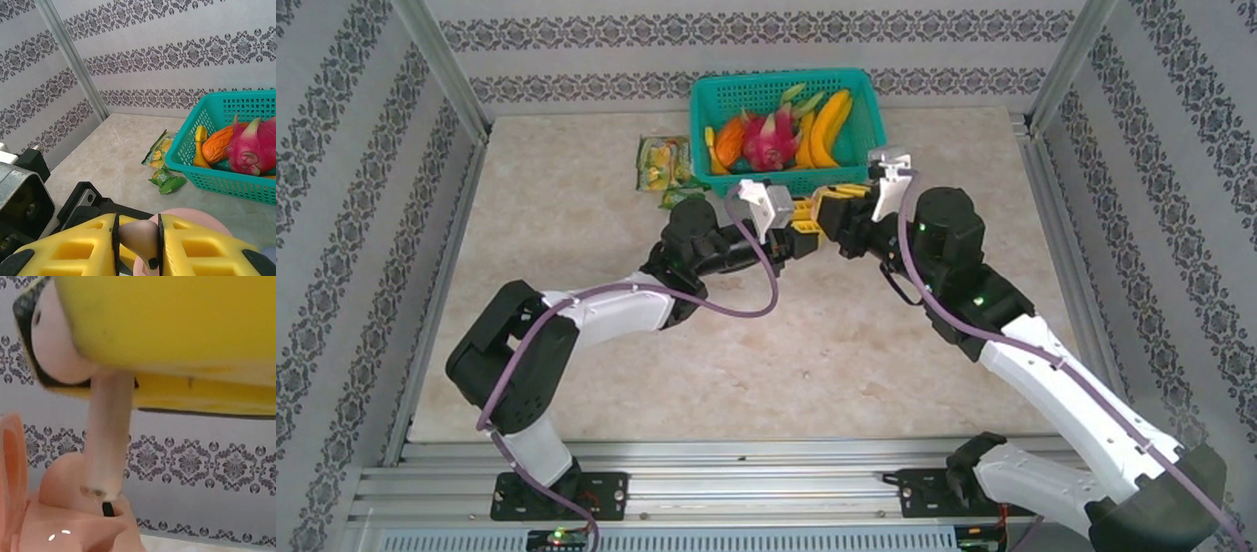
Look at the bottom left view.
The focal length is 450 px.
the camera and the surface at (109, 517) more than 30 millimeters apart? Yep
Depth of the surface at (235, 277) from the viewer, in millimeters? 43 millimeters
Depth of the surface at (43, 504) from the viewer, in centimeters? 8.0 centimeters
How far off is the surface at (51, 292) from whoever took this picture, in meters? 0.056 meters
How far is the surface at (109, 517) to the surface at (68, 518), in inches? 0.3 inches
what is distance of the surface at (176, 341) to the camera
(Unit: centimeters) 4.5 centimeters
